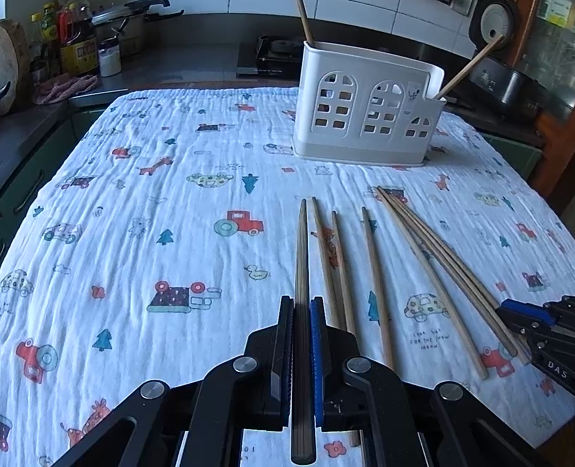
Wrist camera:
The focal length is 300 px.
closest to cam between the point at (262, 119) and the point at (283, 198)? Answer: the point at (283, 198)
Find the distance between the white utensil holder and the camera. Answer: around 33.0 centimeters
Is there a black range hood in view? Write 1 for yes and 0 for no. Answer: 0
